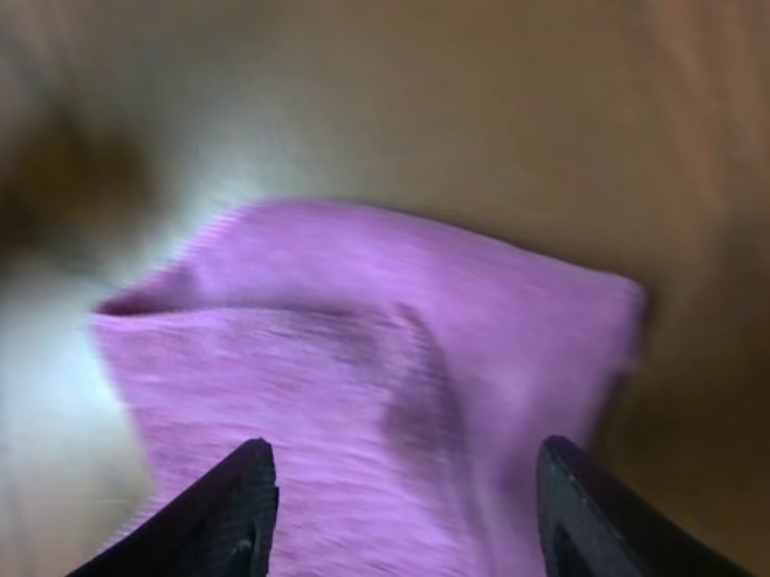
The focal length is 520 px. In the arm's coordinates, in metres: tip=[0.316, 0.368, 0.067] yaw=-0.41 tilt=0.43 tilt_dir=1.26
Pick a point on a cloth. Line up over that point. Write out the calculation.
Cloth: at (348, 330)
Spot straight below the gripper: (410, 392)
Gap right in the picture ≈ -0.020 m
Gap up in the picture ≈ 0.019 m
Picture right, in the arm's axes = (cos(yaw), sin(yaw)) = (cos(-0.41), sin(-0.41)) = (0.917, -0.399)
Picture up, in the arm's axes = (-sin(yaw), cos(yaw)) = (0.399, 0.917)
Move = gap right · picture right + gap up · picture up = -0.020 · (0.917, -0.399) + 0.019 · (0.399, 0.917) = (-0.011, 0.025) m
Target = tip + move = (0.316, 0.368) + (-0.011, 0.025) = (0.305, 0.393) m
Length of the move = √((-0.011)² + 0.025²) = 0.027 m
Lined up already (within 0.02 m)? 0.027 ≥ 0.02, so no
